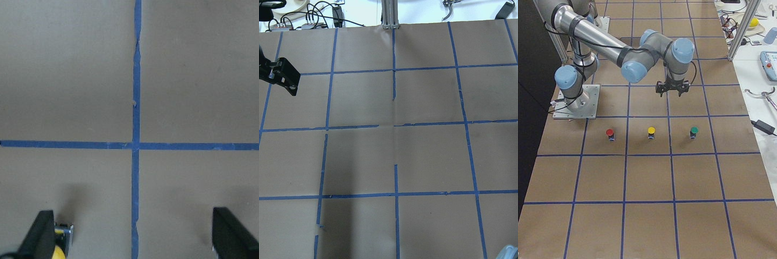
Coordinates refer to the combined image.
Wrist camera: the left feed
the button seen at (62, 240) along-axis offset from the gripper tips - 18 centimetres
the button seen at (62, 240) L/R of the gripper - left
